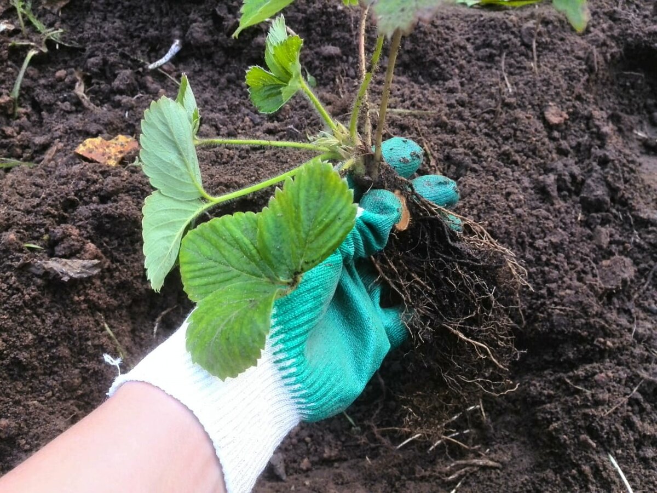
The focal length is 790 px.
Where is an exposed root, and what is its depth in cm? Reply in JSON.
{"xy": [453, 302], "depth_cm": 43.5}
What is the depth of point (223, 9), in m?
0.50
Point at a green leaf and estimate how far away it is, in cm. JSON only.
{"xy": [259, 264], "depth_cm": 32.6}
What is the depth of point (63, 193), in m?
0.42
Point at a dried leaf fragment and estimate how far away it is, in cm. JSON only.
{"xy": [66, 268], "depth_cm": 40.7}
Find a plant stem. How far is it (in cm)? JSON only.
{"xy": [384, 102], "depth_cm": 37.5}
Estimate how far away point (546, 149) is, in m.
0.47
